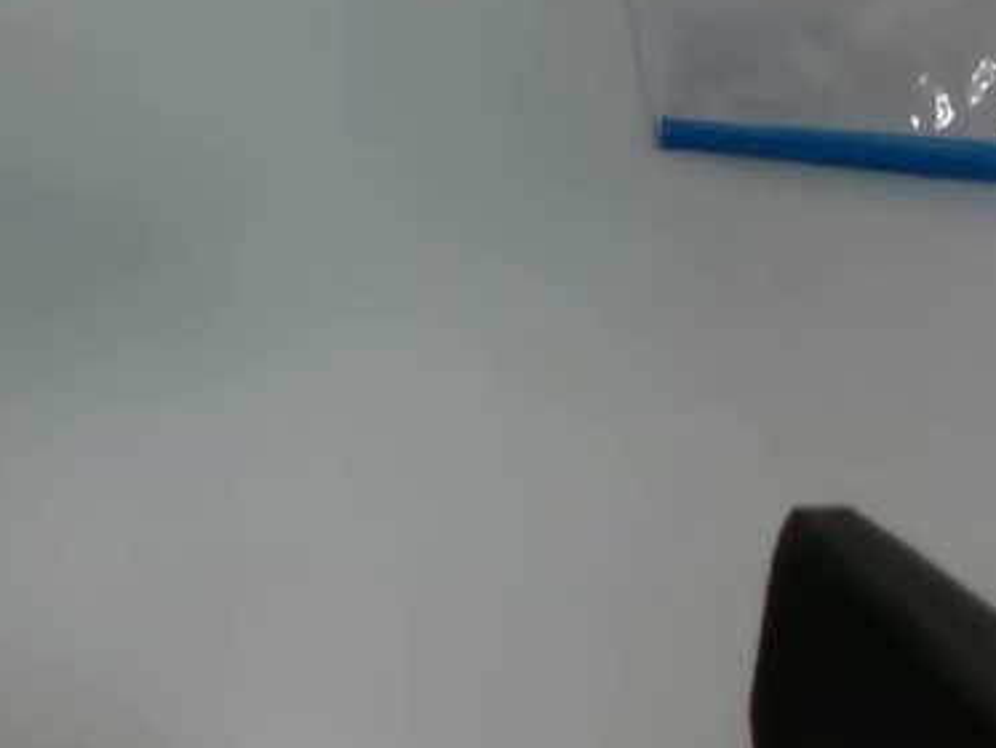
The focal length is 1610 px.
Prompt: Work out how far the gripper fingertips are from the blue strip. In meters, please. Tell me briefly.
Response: That's about 0.348 metres.

